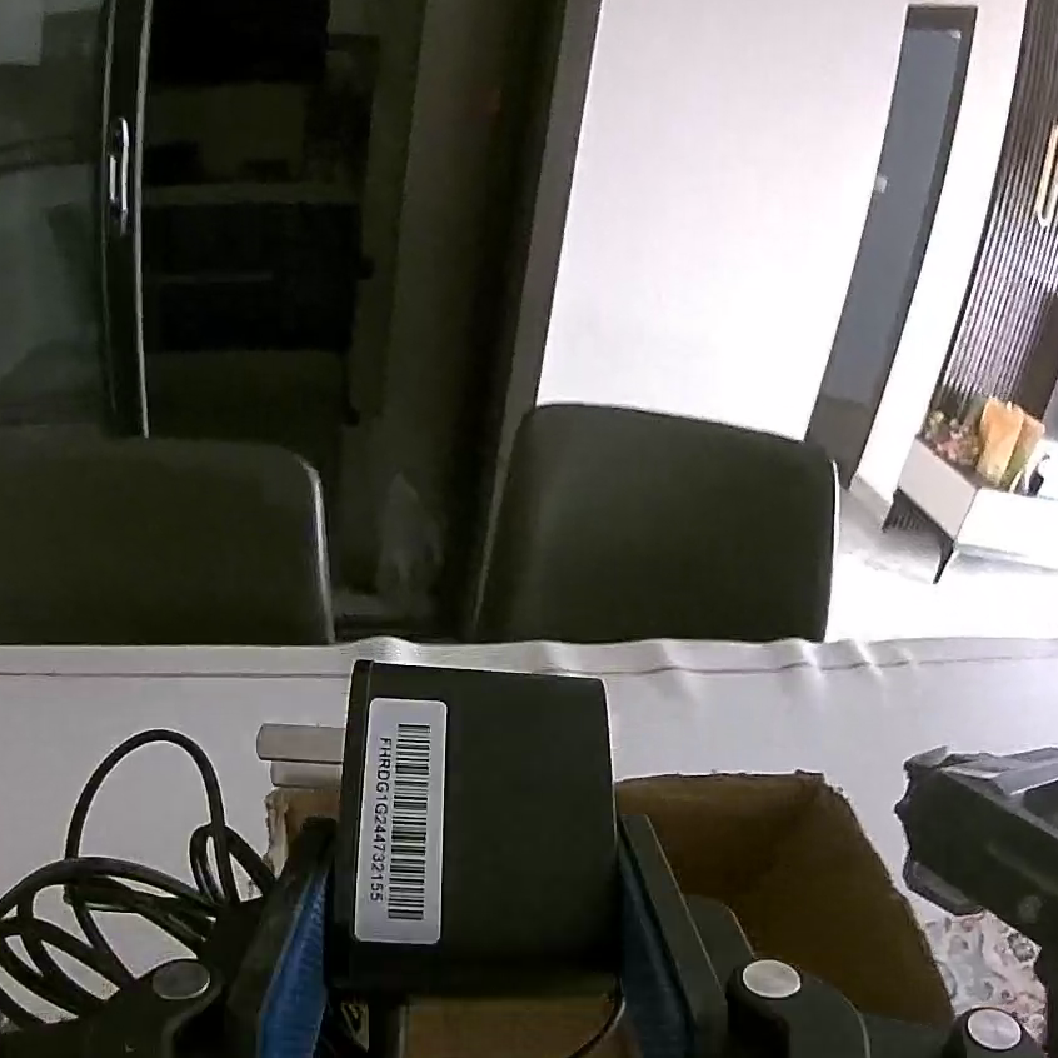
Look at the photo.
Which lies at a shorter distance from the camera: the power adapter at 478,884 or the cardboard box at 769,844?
The power adapter
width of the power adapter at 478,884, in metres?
0.039 metres
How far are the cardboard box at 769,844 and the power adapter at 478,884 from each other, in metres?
0.263 metres
